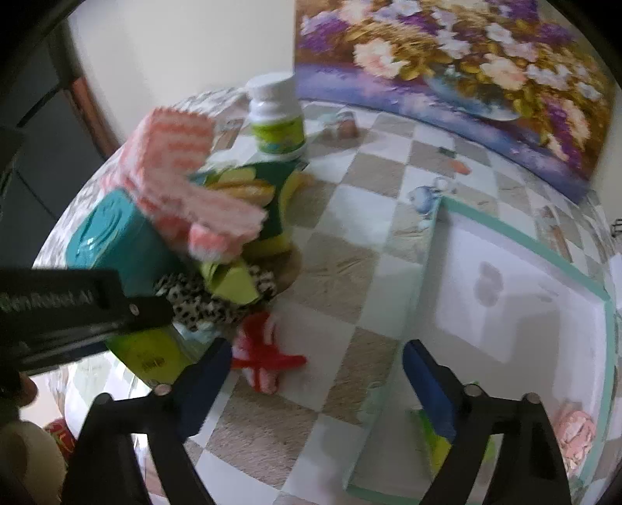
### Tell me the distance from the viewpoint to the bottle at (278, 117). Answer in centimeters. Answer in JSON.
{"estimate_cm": 19.9}

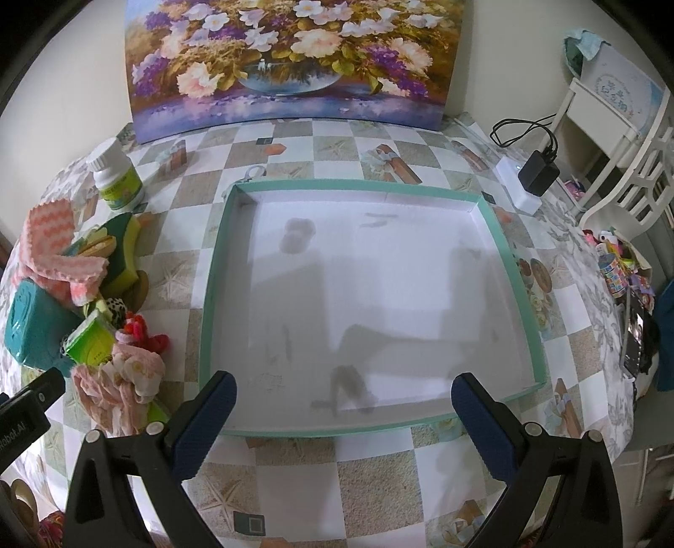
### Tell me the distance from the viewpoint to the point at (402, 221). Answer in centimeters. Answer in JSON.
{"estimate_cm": 26.8}

